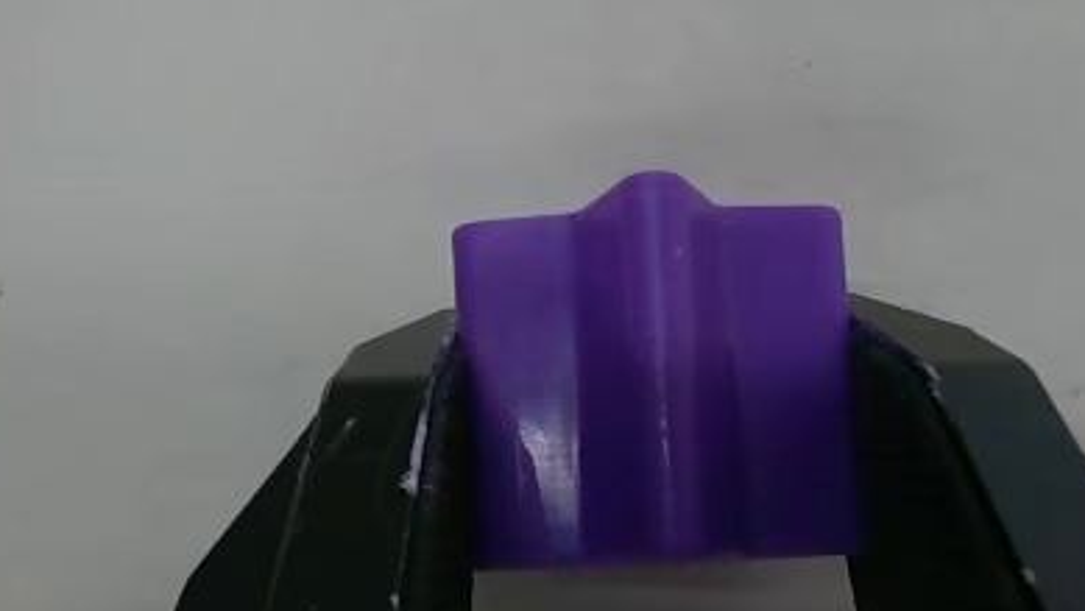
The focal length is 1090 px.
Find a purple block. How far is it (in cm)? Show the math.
Location: (651, 333)
Edges: (645, 174), (664, 558)
Size in pixels = √((664 − 645)² + (558 − 174)²) = 384 px
Real size ≈ 2.9 cm
Distance = focal length × real size / size in pixels = 1090 × 2.9 / 384 = 8.2 cm
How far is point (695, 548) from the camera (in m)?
0.080
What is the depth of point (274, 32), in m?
0.119
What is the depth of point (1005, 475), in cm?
6.6
